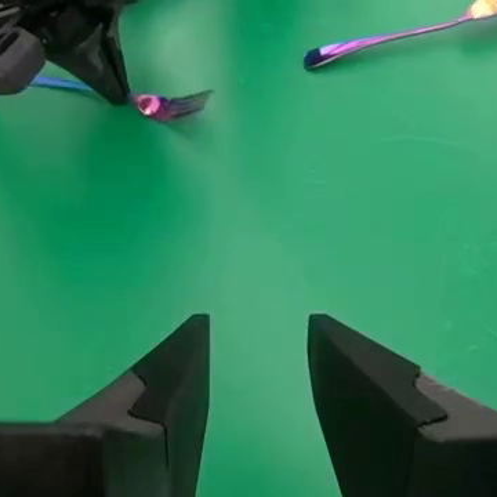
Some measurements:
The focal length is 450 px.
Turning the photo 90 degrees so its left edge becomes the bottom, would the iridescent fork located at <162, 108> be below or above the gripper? below
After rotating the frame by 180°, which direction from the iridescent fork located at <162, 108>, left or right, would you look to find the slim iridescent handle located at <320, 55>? left
